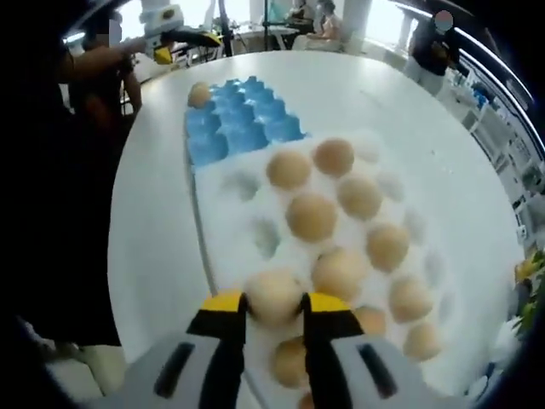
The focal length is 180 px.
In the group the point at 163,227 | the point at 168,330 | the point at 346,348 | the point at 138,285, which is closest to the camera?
the point at 346,348

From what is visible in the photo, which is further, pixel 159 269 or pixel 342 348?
pixel 159 269

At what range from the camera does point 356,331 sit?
2.51 inches

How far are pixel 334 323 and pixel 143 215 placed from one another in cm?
24.9

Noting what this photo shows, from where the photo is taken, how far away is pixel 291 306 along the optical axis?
3.94 inches

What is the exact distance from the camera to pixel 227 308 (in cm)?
9.1

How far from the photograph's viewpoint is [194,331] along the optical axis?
0.06 meters

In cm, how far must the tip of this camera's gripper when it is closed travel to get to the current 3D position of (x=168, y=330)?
12.6

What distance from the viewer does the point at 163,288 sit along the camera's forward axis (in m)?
0.14

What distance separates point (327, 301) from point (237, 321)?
0.05 m

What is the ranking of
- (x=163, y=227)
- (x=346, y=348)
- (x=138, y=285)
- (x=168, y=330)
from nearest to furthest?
(x=346, y=348)
(x=168, y=330)
(x=138, y=285)
(x=163, y=227)

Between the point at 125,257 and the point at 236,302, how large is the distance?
6.57 inches

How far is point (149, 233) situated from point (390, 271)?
0.896 ft

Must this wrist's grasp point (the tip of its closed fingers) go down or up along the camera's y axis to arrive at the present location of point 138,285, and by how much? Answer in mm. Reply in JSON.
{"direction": "down", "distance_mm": 26}

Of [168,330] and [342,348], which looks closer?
[342,348]

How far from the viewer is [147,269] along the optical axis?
15.3 centimetres

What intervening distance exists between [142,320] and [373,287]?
228 mm

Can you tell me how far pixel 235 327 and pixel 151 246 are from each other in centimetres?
15.8

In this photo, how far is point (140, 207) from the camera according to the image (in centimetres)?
20.5

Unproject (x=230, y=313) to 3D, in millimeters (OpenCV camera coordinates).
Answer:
(-25, 58, 87)

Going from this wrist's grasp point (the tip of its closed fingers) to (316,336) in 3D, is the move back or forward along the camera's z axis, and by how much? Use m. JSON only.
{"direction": "back", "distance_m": 0.063}

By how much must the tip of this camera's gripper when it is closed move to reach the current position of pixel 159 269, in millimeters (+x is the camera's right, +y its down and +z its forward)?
(-135, 8, 28)

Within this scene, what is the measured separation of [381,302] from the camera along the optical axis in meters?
0.13

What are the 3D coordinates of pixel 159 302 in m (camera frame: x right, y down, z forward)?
(-0.114, 0.091, 0.134)

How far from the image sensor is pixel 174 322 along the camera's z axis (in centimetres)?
12.4

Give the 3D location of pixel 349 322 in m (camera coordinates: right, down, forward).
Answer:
(0.039, 0.058, 0.074)
